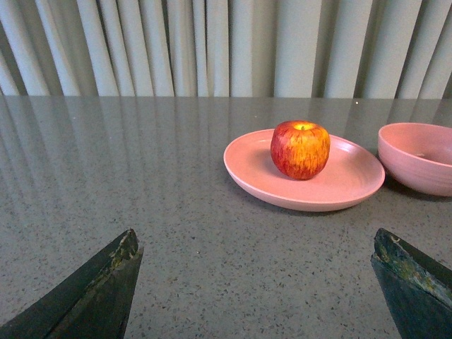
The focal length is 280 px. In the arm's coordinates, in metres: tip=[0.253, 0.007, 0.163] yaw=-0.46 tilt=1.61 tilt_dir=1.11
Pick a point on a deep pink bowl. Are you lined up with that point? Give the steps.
Deep pink bowl: at (417, 159)
Spot straight below the gripper: below the image
Error right in the image ≈ 0.195 m
Error up in the image ≈ 0.186 m
Image right, in the arm's axes = (cos(yaw), sin(yaw)) = (cos(-0.46), sin(-0.46)) = (0.896, -0.444)
Image up, in the arm's axes = (-sin(yaw), cos(yaw)) = (0.444, 0.896)
Move = error right × image right + error up × image up = 0.195 × (0.896, -0.444) + 0.186 × (0.444, 0.896) = (0.257, 0.080) m
New position = tip + move = (0.253, 0.007) + (0.257, 0.080) = (0.510, 0.087) m
Distance to move = √(0.257² + 0.080²) = 0.269 m
Lined up (within 0.02 m)? 0.269 ≥ 0.02, so no
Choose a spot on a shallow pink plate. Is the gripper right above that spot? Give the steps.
Shallow pink plate: at (247, 159)
Spot straight below the gripper: below the image
Error right in the image ≈ 0.025 m
Error up in the image ≈ 0.276 m
Image right, in the arm's axes = (cos(yaw), sin(yaw)) = (cos(-0.46), sin(-0.46)) = (0.896, -0.444)
Image up, in the arm's axes = (-sin(yaw), cos(yaw)) = (0.444, 0.896)
Move = error right × image right + error up × image up = 0.025 × (0.896, -0.444) + 0.276 × (0.444, 0.896) = (0.145, 0.236) m
New position = tip + move = (0.253, 0.007) + (0.145, 0.236) = (0.398, 0.243) m
Distance to move = √(0.145² + 0.236²) = 0.277 m
Lined up (within 0.02 m)? 0.277 ≥ 0.02, so no
